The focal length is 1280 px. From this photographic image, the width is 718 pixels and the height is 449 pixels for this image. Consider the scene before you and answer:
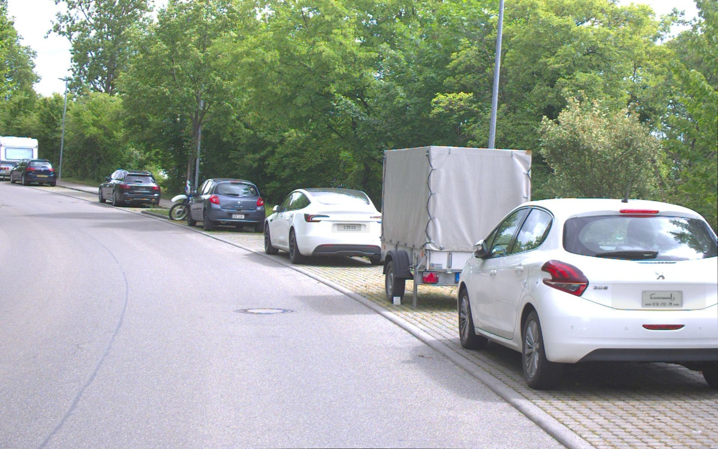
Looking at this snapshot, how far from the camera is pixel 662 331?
9129 millimetres

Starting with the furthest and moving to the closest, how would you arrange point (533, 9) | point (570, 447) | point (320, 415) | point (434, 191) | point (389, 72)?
point (389, 72) > point (533, 9) > point (434, 191) > point (320, 415) > point (570, 447)

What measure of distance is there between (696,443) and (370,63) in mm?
28446

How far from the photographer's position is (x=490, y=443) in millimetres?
8044

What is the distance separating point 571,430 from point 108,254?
20316 millimetres

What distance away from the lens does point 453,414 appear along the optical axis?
9091 millimetres

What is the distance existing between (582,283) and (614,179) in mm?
13111

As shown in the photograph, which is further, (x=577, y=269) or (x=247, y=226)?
(x=247, y=226)

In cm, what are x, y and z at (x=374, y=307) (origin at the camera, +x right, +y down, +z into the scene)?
(23, 113, 1671)

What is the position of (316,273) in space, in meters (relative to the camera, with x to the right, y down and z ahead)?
(-0.69, 0.91, 22.08)

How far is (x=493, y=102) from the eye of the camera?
100 feet

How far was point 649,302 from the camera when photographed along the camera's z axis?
30.6ft

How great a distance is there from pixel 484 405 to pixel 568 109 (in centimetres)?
1831

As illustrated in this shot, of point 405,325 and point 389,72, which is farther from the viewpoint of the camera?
point 389,72

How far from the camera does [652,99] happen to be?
25.6m

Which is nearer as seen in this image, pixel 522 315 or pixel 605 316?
pixel 605 316

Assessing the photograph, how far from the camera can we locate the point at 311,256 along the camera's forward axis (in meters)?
24.2

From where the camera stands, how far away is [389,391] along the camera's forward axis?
399 inches

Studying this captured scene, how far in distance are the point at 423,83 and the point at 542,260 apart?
2197 centimetres

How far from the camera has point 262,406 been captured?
932 cm

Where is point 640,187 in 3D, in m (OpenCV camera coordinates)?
(4.85, -0.55, 21.93)

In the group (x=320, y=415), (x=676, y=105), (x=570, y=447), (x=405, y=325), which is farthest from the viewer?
(x=676, y=105)

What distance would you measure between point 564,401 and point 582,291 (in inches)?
32.1
